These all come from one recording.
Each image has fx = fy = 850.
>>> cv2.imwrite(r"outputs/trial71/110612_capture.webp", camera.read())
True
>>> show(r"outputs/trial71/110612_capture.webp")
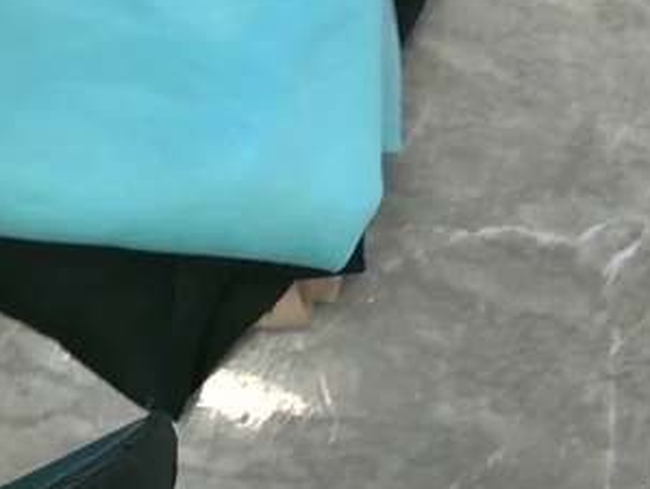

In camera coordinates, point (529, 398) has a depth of 0.315 meters.
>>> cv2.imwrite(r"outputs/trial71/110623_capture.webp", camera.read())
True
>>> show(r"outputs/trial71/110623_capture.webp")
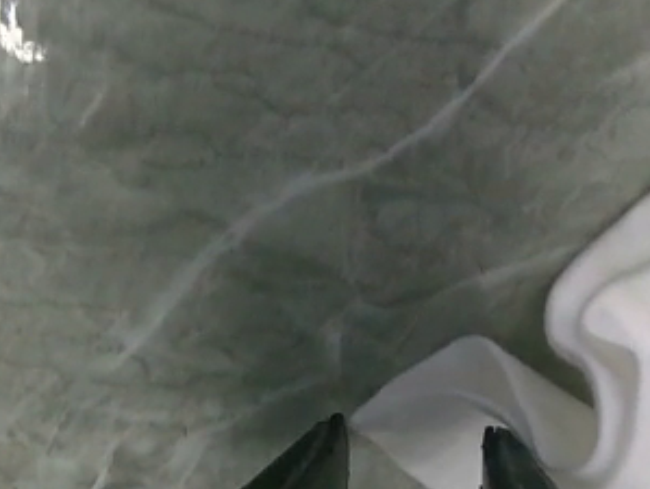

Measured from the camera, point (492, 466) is 0.119 meters away.
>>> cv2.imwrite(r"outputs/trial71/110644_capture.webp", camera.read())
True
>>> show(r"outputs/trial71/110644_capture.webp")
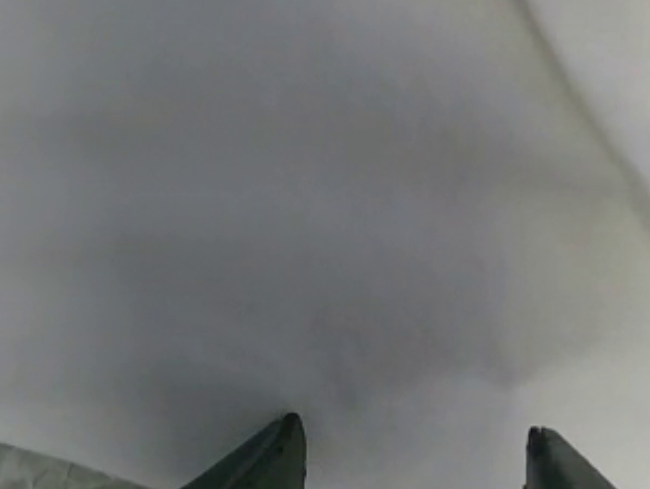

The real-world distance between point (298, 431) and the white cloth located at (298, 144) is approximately 0.049 meters.
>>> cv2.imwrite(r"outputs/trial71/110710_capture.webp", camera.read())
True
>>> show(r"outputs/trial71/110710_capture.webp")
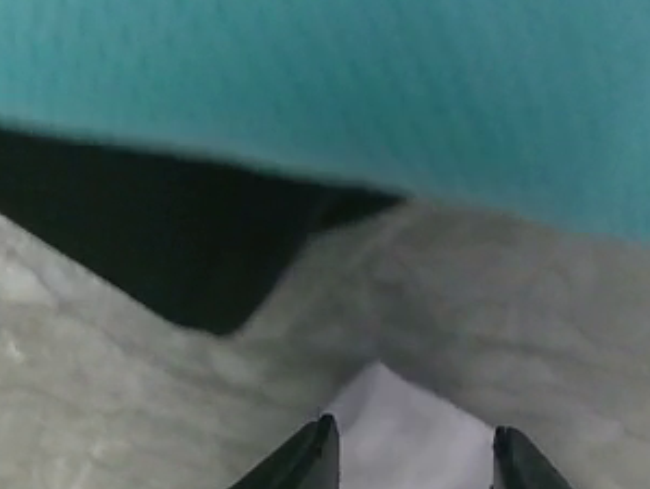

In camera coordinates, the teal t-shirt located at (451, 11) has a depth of 0.050 meters.
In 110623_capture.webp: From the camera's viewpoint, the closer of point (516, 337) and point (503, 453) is point (503, 453).
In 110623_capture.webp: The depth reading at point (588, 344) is 0.147 meters.
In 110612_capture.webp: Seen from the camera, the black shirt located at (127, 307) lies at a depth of 0.276 meters.
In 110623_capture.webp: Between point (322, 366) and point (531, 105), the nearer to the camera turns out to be point (531, 105).
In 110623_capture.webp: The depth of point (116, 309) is 0.135 meters.
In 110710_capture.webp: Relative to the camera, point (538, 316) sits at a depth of 0.151 meters.
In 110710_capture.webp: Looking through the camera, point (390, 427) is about 0.159 meters away.
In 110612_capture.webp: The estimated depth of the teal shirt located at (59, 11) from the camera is 0.252 meters.
